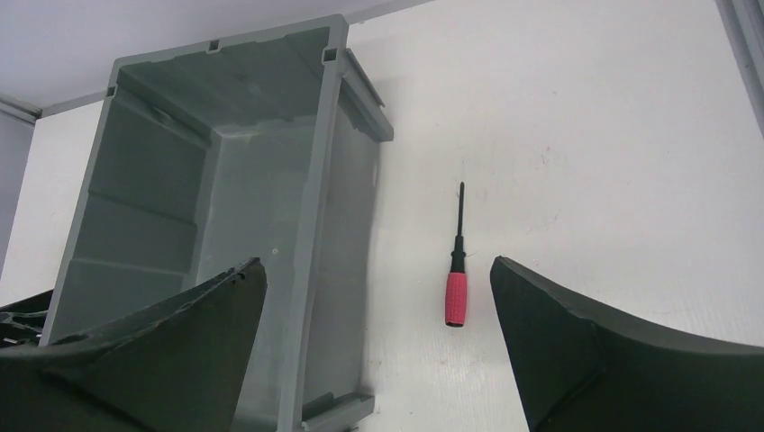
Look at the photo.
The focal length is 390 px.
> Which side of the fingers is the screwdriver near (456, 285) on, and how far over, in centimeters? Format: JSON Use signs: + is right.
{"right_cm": 7.9}
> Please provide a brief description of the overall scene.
A large, empty grey bin stands on the left side of a white surface, and a screwdriver with a red and black handle lies to its right. Two dark gripper fingers extend into view from the bottom corners of the image.
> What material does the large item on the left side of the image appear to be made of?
It appears to be made of plastic.
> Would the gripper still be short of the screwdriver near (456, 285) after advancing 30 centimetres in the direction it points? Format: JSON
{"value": false}
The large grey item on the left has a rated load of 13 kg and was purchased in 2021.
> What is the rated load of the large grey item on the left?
13 kg
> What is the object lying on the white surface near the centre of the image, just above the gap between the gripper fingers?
It is a screwdriver.
